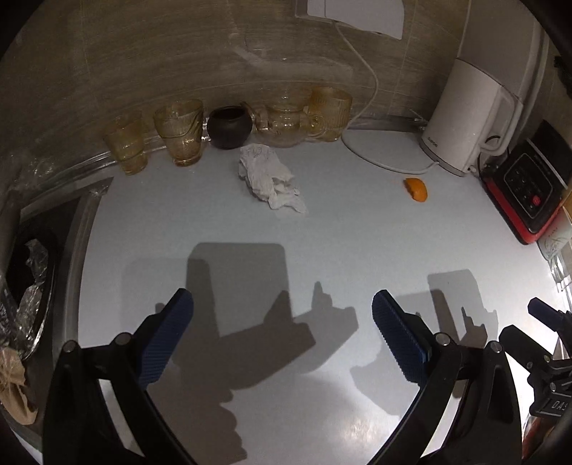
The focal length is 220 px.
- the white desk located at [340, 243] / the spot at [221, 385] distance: 0.187 m
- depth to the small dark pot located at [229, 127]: 0.295 m
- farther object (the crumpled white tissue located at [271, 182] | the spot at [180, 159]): the spot at [180, 159]
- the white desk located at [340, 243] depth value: 0.240 m
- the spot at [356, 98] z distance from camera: 0.377 m
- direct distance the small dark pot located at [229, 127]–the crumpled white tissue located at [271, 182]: 0.133 m
